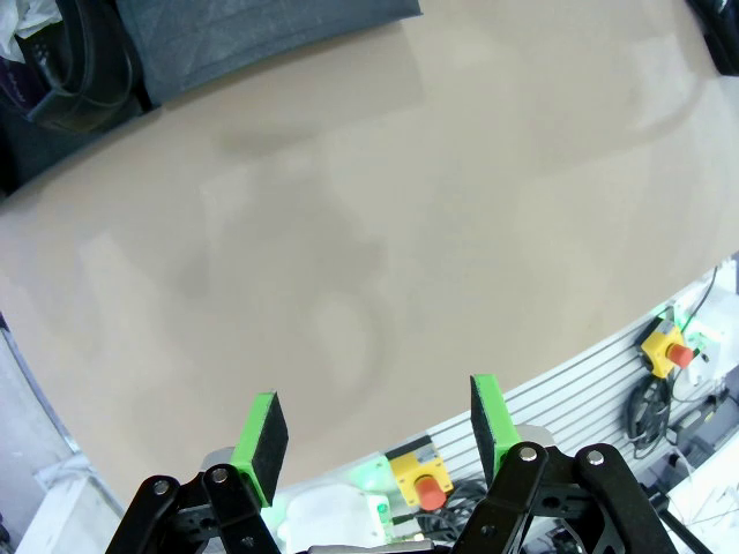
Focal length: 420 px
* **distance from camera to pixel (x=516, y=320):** 16.9 inches
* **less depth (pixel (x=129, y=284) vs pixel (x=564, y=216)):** pixel (x=129, y=284)
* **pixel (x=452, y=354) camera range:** 16.7 inches
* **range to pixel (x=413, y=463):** 22.1 inches
